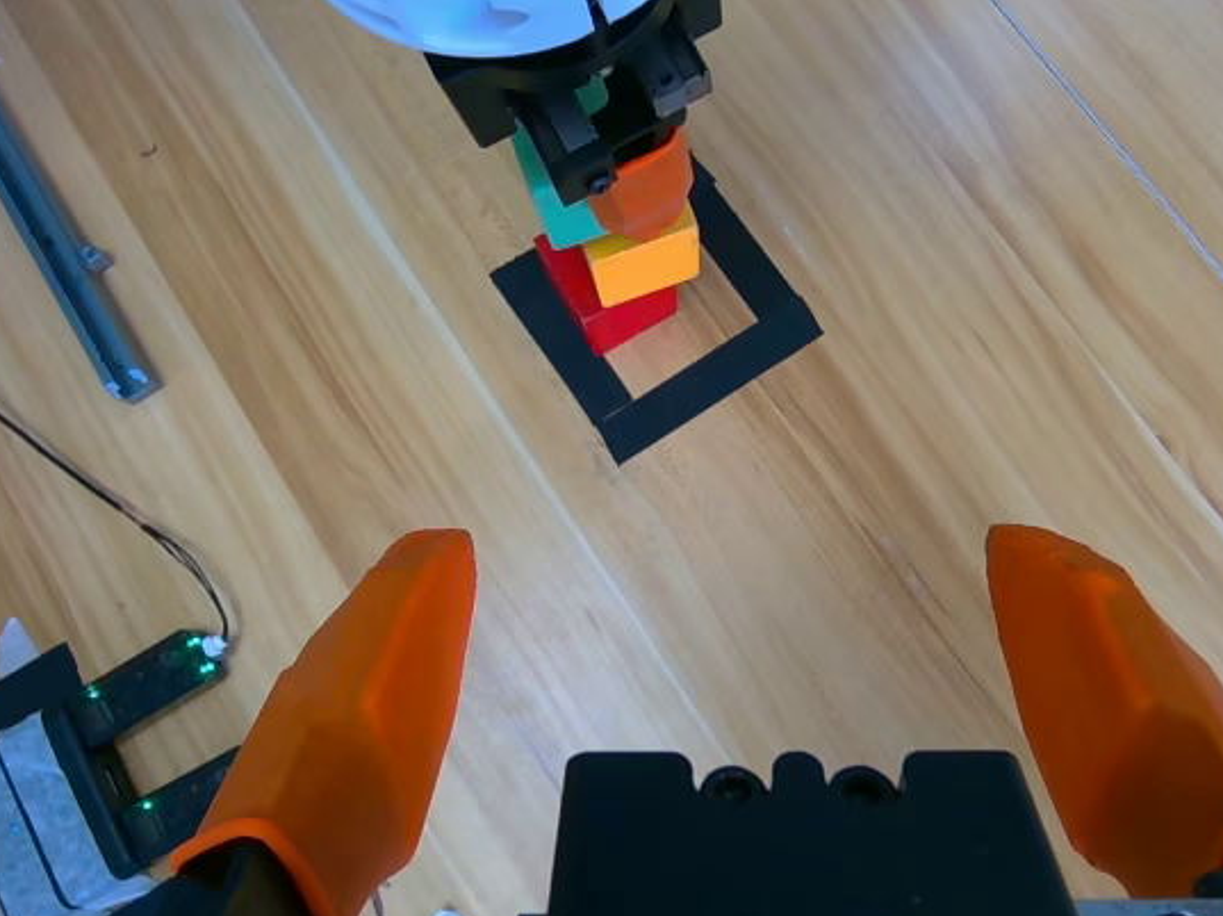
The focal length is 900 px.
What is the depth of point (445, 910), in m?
0.340
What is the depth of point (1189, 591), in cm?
35.4
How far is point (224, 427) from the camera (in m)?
0.374
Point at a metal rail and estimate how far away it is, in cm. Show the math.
Location: (58, 231)
Edge pixels: (20, 233), (68, 207)
Size in the image = √((68 - 20)² + (233 - 207)²) = 55 px
Physical size ≈ 2.4 cm
Distance = focal length · physical size / size in the image = 900 · 2.4 / 55 = 39.3 cm
